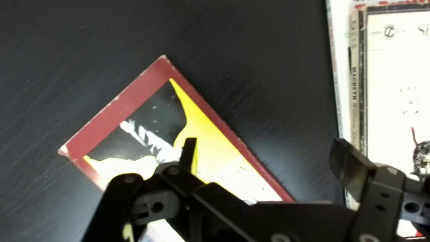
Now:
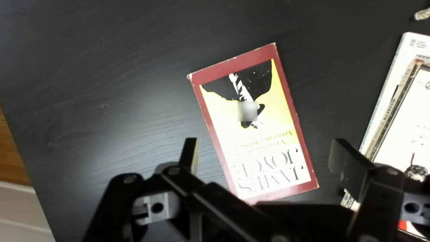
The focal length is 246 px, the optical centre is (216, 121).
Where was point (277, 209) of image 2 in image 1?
on the gripper
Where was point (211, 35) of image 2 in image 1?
[69, 79]
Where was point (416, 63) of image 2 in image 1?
[359, 9]
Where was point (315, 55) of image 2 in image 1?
[228, 51]
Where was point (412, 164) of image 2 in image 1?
[417, 144]
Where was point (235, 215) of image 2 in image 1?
on the gripper
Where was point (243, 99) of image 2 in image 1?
[156, 150]
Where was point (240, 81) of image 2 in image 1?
[140, 127]
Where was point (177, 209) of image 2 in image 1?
on the gripper
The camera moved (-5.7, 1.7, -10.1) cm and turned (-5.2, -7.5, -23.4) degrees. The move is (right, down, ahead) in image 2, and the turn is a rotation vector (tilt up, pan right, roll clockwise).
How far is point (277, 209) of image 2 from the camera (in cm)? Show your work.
Same point in image 1: it moves with the camera, so can't triangulate
Depth by eye ≈ 9.2 cm
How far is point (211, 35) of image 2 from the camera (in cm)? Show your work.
Same point in image 1: (69, 79)
Lens distortion: small
Without the rotation = (69, 79) rotated by (5.2, 7.5, 23.4) degrees = (137, 12)
Disparity in x = 137 - 211 = -74 px
Pixels from centre = 137 - 216 = -79 px
Depth = (focal length · move right - pixels from centre · move ahead) / disparity = (246 · (-5.7) - (-79) · (-10.1)) / (-74) = (-1402.2 - 797.9) / (-74) = -2200.1 / (-74) = 29.7 cm
